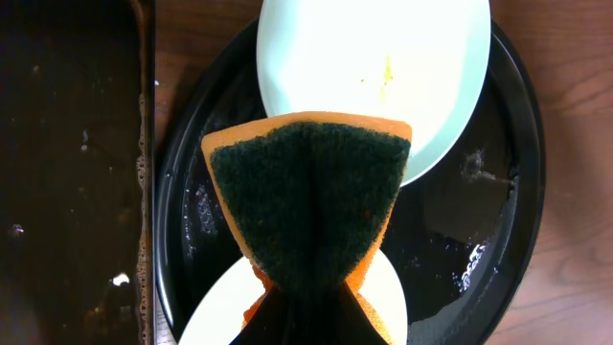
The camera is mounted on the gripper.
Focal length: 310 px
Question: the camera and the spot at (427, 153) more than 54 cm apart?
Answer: No

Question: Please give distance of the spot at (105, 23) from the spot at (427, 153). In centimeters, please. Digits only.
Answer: 23.2

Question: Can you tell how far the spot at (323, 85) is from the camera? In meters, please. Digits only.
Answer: 0.207

